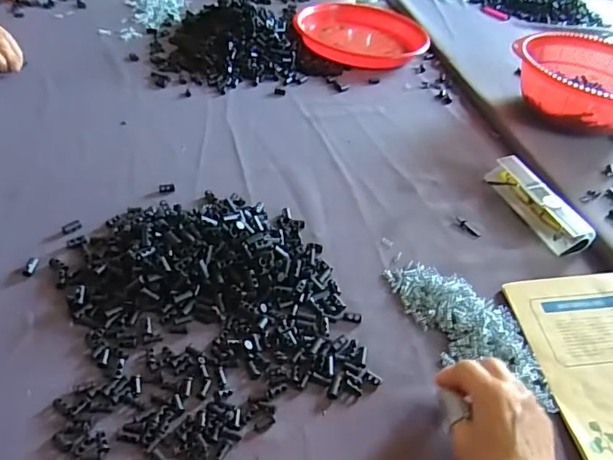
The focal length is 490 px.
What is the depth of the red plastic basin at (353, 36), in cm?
94.0
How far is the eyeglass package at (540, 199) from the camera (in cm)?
61.4
